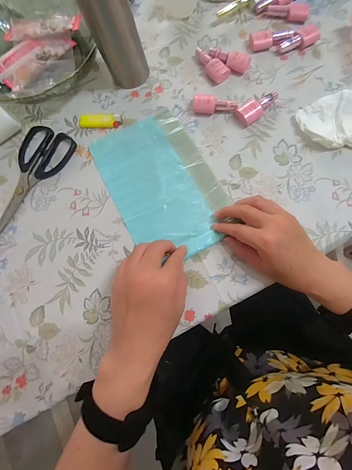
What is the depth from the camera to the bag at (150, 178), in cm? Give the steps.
Edges: (133, 123), (198, 253)
Physical size across the view: about 21.6 cm
Size in the image = sqrt((198 - 133)^2 + (253 - 123)^2) = 145 px
Focal length: about 250 px
Distance = focal length * physical size / size in the image = 250 * 21.6 / 145 = 37.2 cm
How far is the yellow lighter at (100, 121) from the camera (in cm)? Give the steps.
Edges: (78, 121), (122, 121)
Physical size across the view: about 7.1 cm
Size in the image = 122 - 78 = 44 px
Distance = focal length * physical size / size in the image = 250 * 7.1 / 44 = 40.3 cm
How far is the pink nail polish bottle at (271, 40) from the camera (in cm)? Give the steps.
Edges: (249, 44), (295, 32)
Physical size across the view: about 8.3 cm
Size in the image = sqrt((295 - 249)^2 + (44 - 32)^2) = 48 px
Distance = focal length * physical size / size in the image = 250 * 8.3 / 48 = 43.2 cm
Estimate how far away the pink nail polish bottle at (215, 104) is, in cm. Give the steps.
Edges: (191, 104), (238, 107)
Physical size across the view: about 7.4 cm
Size in the image = sqrt((238 - 191)^2 + (107 - 104)^2) = 47 px
Distance = focal length * physical size / size in the image = 250 * 7.4 / 47 = 39.4 cm
